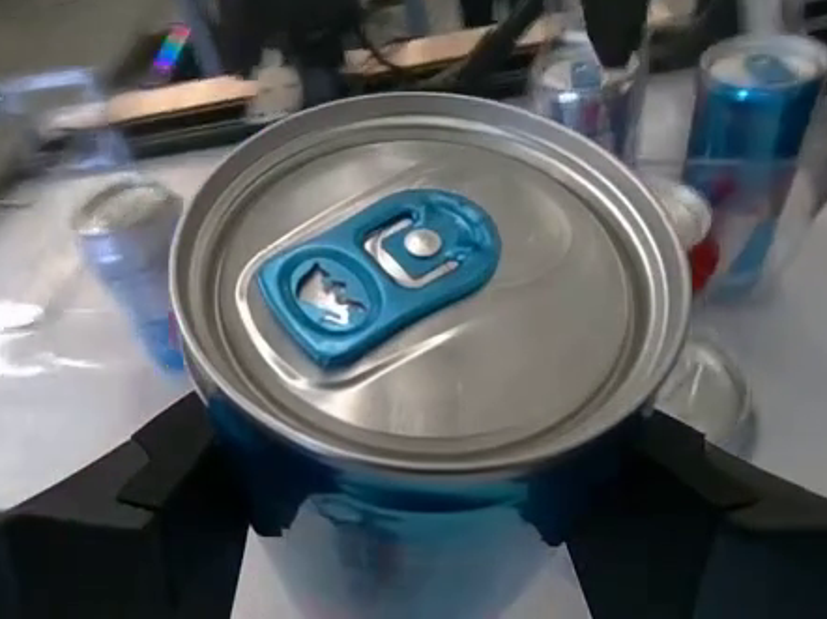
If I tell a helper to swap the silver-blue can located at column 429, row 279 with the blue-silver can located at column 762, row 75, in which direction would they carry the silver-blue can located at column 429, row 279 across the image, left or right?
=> right
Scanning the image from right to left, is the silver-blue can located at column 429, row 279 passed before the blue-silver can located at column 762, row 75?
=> no
